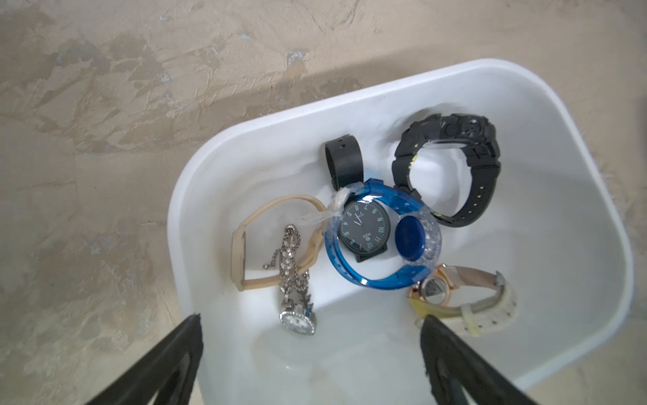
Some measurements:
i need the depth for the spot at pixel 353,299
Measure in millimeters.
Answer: 170 mm.
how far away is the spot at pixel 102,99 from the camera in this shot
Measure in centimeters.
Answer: 18.0 cm.
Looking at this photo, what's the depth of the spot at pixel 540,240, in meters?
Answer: 0.167 m.
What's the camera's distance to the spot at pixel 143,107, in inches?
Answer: 7.1 in.
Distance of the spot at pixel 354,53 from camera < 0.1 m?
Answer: No.
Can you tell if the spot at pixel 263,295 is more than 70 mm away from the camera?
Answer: Yes.
